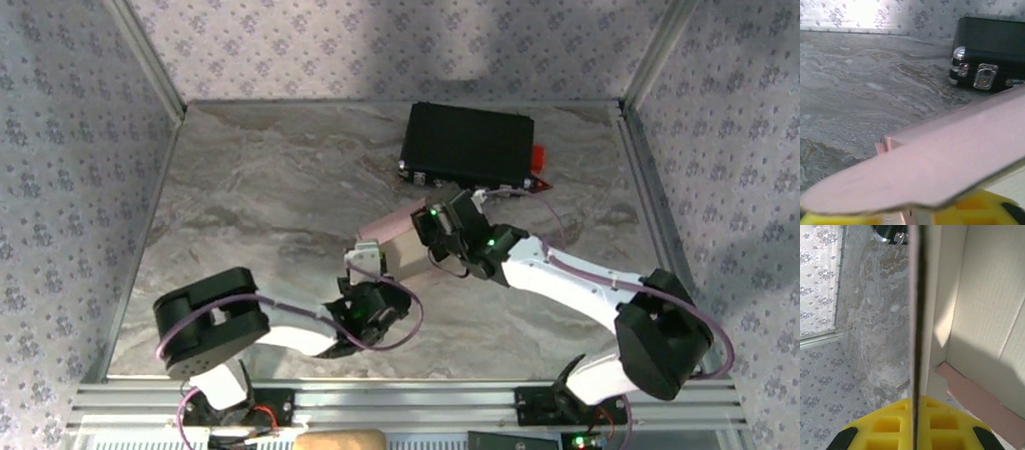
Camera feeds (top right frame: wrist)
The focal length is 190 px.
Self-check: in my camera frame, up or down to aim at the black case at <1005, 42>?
Nudge it up.
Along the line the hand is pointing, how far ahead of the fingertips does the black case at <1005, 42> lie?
Around 25.6 centimeters to go.
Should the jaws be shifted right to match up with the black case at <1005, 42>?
yes
